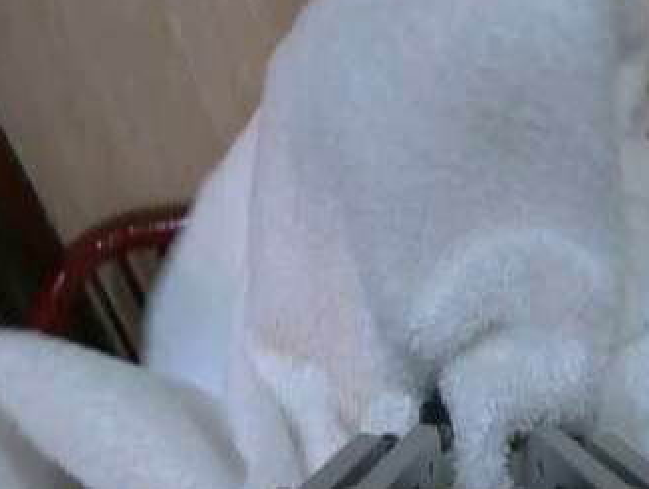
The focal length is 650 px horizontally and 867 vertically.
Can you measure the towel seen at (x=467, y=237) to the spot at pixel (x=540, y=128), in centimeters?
My estimate is 3.2cm.

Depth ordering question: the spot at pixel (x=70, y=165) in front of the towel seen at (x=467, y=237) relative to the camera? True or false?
false

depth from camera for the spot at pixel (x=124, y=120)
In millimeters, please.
Close to 334mm.

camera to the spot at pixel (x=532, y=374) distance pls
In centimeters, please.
Maybe 17.7cm.

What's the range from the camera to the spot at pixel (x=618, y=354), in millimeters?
Roughly 179mm from the viewpoint.

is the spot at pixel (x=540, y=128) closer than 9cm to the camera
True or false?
false

